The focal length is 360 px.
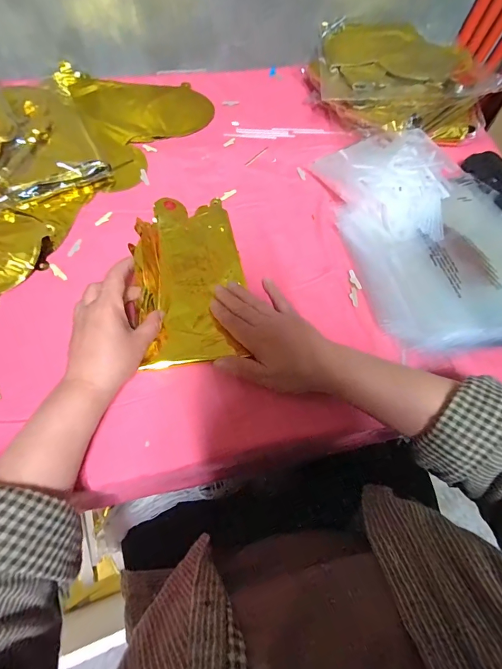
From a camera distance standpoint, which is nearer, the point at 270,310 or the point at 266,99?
the point at 270,310

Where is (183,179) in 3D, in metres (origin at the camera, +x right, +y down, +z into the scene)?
(-0.093, -0.213, 0.492)

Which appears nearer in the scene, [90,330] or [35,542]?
[35,542]

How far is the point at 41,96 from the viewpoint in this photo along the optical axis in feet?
1.679

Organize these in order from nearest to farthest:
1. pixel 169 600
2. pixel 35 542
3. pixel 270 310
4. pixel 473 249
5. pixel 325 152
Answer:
1. pixel 35 542
2. pixel 169 600
3. pixel 270 310
4. pixel 473 249
5. pixel 325 152

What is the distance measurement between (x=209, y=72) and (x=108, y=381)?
546 mm

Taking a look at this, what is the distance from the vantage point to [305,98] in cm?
57.6

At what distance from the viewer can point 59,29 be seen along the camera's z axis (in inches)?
19.60

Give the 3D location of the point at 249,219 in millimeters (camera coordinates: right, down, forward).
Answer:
(-2, -153, 473)

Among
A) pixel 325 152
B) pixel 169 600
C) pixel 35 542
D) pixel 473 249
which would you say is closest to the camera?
pixel 35 542

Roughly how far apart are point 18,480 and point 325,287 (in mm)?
355

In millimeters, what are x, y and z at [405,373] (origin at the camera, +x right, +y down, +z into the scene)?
(146, 37, 338)

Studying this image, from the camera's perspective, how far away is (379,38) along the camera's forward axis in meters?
0.574

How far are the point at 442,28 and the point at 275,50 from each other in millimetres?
286

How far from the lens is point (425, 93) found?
0.499m

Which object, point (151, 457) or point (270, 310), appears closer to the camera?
point (151, 457)

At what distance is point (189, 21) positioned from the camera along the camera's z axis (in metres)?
0.524

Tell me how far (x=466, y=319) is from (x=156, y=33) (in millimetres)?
588

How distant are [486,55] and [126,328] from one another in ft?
2.692

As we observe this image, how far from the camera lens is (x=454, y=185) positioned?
478mm

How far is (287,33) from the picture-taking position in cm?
56.3

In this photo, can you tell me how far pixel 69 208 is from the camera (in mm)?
460

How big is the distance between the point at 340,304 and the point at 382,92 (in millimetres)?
333
